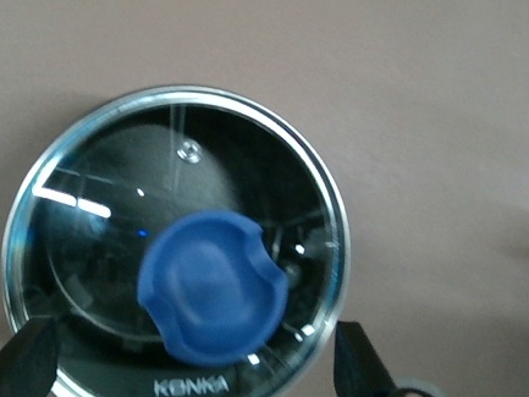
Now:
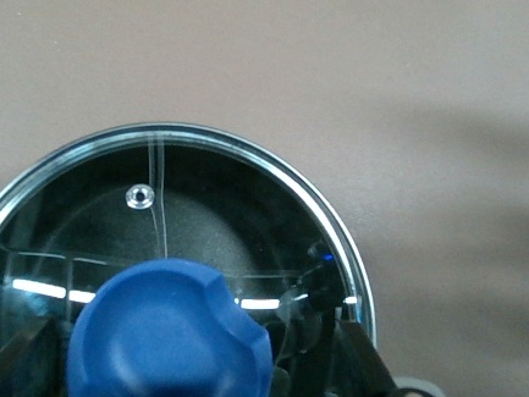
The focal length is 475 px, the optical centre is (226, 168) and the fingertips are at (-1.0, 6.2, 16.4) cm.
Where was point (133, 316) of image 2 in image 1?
[189, 250]
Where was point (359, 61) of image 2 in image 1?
[363, 46]
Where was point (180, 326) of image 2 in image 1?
[222, 262]
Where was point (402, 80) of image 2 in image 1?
[394, 69]
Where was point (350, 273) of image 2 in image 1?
[335, 234]
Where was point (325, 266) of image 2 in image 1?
[311, 224]
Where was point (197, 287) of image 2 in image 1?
[239, 235]
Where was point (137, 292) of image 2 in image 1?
[195, 233]
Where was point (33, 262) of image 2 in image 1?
[79, 182]
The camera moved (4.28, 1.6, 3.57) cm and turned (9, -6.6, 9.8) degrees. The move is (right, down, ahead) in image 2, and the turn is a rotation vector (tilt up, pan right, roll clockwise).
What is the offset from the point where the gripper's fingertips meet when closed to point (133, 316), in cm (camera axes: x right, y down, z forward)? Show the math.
Match in image 1: (189, 250)
Lens distortion: small
With the camera's turn undone = (189, 250) rotated by (-9, 6.6, -9.8) degrees = (265, 330)
Shift in x = 265 - 133 = 132 px
Pixels from centre = 265 - 226 = 39 px
Depth = (focal length · move right - pixels from centre · move ahead) / shift = (475 · 4.28 - 39 · 3.57) / 132 = (2033 - 139.23) / 132 = 1893.77 / 132 = 14.3 cm
Right of the camera = (x - centre x) · depth / focal length = (133 - 226) · 14.3 / 475 = -2.8 cm
Down from the camera = (y - centre y) · depth / focal length = (316 - 168) · 14.3 / 475 = 4.5 cm
Offset = (right, down, depth) - fingertips = (-2.8, 4.5, 14.3) - (-1.0, 6.2, 16.4) = (-1.8, -1.7, -2.1) cm
Is that point where the fingertips would close? no
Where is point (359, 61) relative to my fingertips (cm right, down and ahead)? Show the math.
Match in image 1: (363, 46)
Lens distortion: small
With the camera's turn undone = (363, 46) rotated by (-9, 6.6, -9.8) degrees = (402, 94)
Shift in x = 402 - 359 = 43 px
Pixels from centre = 402 - 226 = 176 px
Depth = (focal length · move right - pixels from centre · move ahead) / shift = (475 · 4.28 - 176 · 3.57) / 43 = (2033 - 628.32) / 43 = 1404.68 / 43 = 32.7 cm
Right of the camera = (x - centre x) · depth / focal length = (359 - 226) · 32.7 / 475 = 9.2 cm
Down from the camera = (y - centre y) · depth / focal length = (61 - 168) · 32.7 / 475 = -7.4 cm
Offset = (right, down, depth) - fingertips = (9.2, -7.4, 32.7) - (-1.0, 6.2, 16.4) = (10.2, -13.6, 16.3) cm
Is that point where the fingertips would close? no
